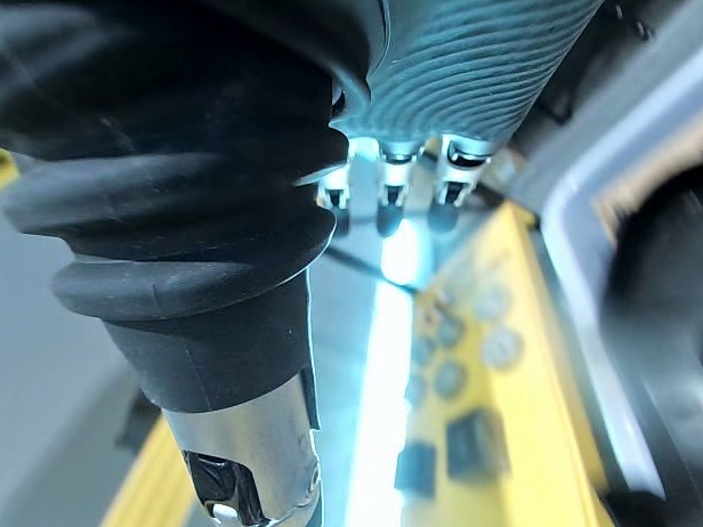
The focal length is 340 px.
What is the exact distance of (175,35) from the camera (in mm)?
41

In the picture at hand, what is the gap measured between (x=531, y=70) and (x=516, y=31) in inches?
0.45

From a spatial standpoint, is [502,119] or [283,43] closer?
[283,43]

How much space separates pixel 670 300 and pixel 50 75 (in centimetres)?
26.7

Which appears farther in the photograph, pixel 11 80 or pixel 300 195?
pixel 300 195

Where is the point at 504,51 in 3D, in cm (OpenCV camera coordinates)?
(2.8, -3.9, 6.6)

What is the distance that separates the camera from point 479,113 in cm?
8.2

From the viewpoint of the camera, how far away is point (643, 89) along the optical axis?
249mm

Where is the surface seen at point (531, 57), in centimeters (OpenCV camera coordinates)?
(3.4, -3.9, 6.8)

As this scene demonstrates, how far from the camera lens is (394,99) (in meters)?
0.076

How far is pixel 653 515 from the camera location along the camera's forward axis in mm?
160

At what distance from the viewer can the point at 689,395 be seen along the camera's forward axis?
175mm

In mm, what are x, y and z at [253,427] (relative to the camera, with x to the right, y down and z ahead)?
(-21, 35, 71)

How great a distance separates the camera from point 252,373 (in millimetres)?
70

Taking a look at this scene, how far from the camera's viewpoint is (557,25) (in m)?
0.063

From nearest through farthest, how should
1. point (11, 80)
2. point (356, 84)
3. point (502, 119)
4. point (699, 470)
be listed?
point (11, 80)
point (356, 84)
point (502, 119)
point (699, 470)

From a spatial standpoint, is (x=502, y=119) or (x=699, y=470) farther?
(x=699, y=470)

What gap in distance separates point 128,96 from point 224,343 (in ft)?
0.138

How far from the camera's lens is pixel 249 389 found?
7.1 cm

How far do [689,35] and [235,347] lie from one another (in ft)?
1.125

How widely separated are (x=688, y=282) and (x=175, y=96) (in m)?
0.254

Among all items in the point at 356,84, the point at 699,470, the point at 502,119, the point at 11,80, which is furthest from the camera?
the point at 699,470
